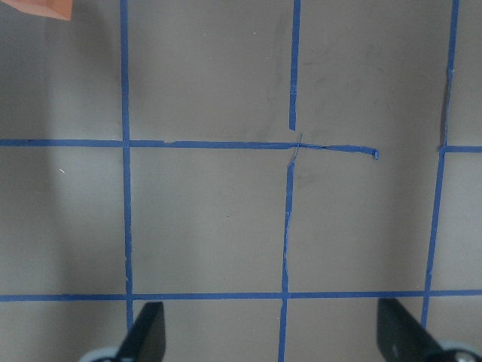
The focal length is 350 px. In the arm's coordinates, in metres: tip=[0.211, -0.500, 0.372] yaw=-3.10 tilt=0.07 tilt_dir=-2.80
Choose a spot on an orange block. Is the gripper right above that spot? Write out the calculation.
Orange block: at (56, 11)
Going straight down, the gripper lands at: (235, 200)
Offset right in the image: about -0.216 m
Offset up in the image: about 0.247 m
Image right, in the arm's axes = (cos(yaw), sin(yaw)) = (cos(-3.10), sin(-3.10)) = (-0.999, -0.042)
Image up, in the arm's axes = (-sin(yaw), cos(yaw)) = (0.042, -0.999)
Move = offset right * image right + offset up * image up = -0.216 * (-0.999, -0.042) + 0.247 * (0.042, -0.999) = (0.226, -0.238) m
Target = tip + move = (0.211, -0.500) + (0.226, -0.238) = (0.437, -0.738) m
Length of the move = sqrt(0.226^2 + (-0.238)^2) = 0.328 m
Lined up (within 0.02 m)? 0.328 >= 0.02, so no
